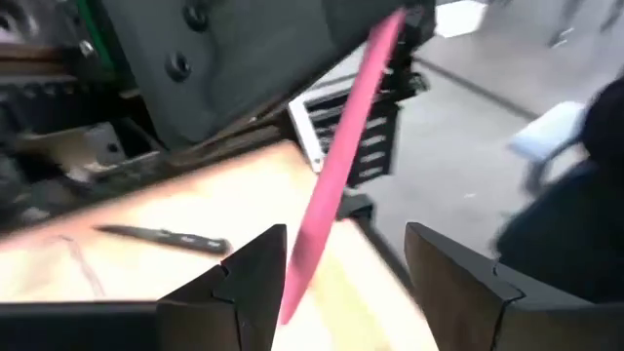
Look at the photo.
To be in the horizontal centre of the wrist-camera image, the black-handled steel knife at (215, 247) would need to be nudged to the right.
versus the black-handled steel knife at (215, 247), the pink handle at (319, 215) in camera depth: closer
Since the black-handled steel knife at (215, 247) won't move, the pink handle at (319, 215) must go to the left in the image to meet it.
